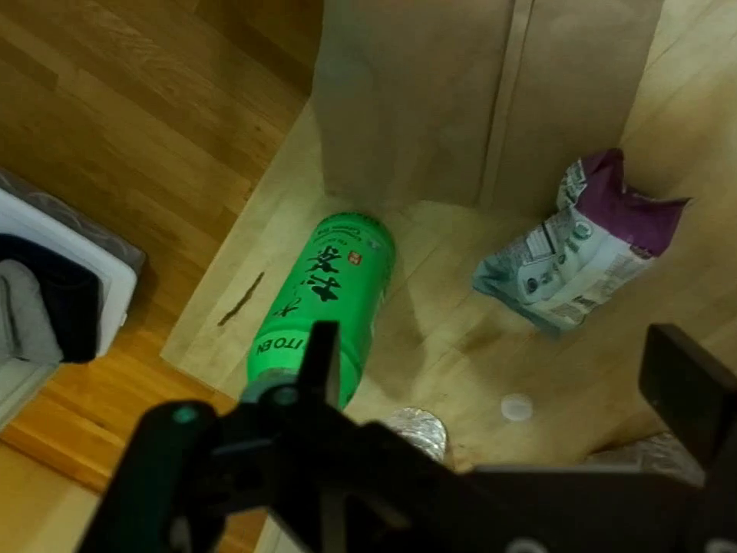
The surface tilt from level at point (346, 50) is 20 degrees.
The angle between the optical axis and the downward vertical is 36 degrees.
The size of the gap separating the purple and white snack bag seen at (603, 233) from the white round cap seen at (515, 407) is 3.8 in.
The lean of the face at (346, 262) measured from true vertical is 0 degrees.
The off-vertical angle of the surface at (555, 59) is 87 degrees.
